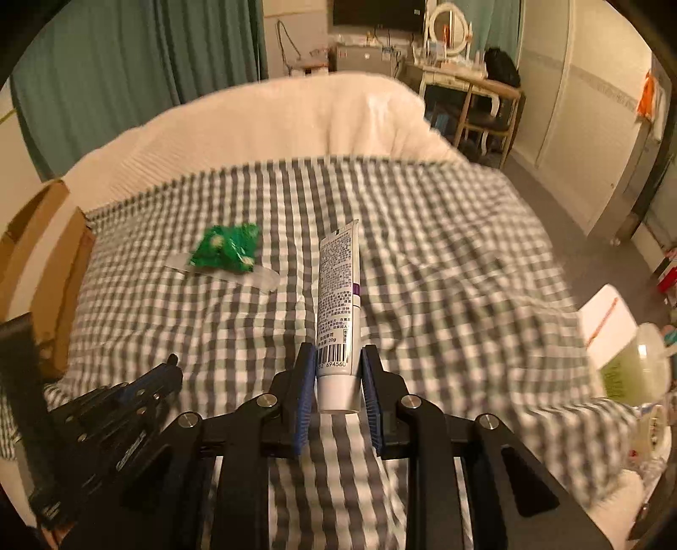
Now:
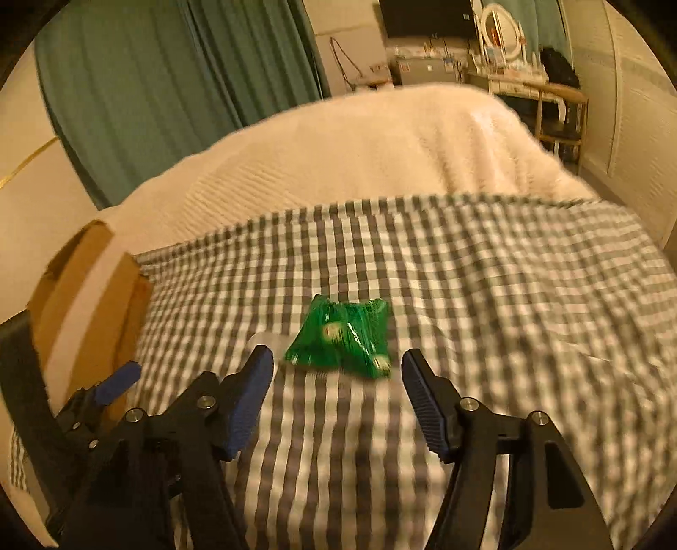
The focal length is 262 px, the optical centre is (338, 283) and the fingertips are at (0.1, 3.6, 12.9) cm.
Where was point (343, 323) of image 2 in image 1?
[225, 237]
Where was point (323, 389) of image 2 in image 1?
[210, 283]
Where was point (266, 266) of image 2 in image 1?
[182, 211]
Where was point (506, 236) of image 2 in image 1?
[360, 185]
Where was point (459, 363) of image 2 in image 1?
[306, 266]
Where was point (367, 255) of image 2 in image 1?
[251, 199]
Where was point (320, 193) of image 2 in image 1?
[229, 157]
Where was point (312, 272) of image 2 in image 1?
[213, 212]
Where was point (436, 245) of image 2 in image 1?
[304, 191]
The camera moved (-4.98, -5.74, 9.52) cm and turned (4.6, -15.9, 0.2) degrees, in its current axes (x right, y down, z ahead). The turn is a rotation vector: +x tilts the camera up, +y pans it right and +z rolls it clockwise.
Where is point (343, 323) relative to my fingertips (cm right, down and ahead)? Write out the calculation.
Same point in image 1: (225, 237)
Lens distortion: too large to triangulate
Depth by eye ≈ 18.7 cm
Right of the camera = (x - centre x) × depth / focal length = (343 - 338) × 18.7 / 262 = 0.4 cm
Down from the camera = (y - centre y) × depth / focal length = (323 - 283) × 18.7 / 262 = 2.9 cm
Offset = (right, down, depth) - fingertips = (0.4, 2.9, 18.7) - (0.1, 3.6, 12.9) = (0.3, -0.7, 5.8) cm
Would the fingertips close on that exact spot? no
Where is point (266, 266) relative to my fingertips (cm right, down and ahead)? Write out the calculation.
Same point in image 1: (182, 211)
Lens distortion: too large to triangulate
Depth by eye ≈ 28.2 cm
Right of the camera ≈ -8.0 cm
Down from the camera ≈ -1.9 cm
Offset = (right, down, depth) - fingertips = (-8.0, -1.9, 28.2) - (0.1, 3.6, 12.9) = (-8.1, -5.5, 15.3) cm
Would the fingertips close on that exact spot? no
